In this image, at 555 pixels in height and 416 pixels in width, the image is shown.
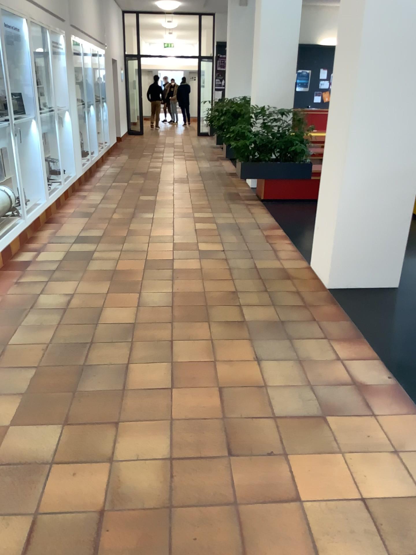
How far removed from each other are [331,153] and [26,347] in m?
2.56

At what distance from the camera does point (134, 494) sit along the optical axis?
1.80 m

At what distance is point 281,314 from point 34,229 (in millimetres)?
2944

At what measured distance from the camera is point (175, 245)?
4.55m

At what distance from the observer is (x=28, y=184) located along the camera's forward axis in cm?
469

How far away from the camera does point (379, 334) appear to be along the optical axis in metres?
3.06

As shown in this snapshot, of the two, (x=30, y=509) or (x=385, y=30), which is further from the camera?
(x=385, y=30)

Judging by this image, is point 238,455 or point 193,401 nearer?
point 238,455

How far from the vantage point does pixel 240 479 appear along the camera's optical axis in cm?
188

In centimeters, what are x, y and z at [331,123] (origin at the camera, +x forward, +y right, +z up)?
(342, 93, 110)

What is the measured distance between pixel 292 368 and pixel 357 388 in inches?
14.5

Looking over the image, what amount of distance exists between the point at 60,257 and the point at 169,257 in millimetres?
1000

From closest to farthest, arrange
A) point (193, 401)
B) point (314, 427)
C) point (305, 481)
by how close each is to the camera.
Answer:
point (305, 481) → point (314, 427) → point (193, 401)

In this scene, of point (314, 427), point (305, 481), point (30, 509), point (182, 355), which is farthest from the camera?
point (182, 355)

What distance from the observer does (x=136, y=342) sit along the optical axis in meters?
2.88

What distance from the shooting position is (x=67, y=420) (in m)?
2.19

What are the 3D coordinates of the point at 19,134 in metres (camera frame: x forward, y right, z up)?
(4.51, -1.85, 1.35)

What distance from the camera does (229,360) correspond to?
2.72 meters

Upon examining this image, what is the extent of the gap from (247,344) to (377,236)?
1481 mm

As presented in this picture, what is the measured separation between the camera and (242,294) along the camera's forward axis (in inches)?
140

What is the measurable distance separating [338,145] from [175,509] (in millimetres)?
2688

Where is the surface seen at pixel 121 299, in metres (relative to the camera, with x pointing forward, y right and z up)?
(3.45, -0.65, -0.21)

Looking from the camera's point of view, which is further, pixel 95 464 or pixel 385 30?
pixel 385 30
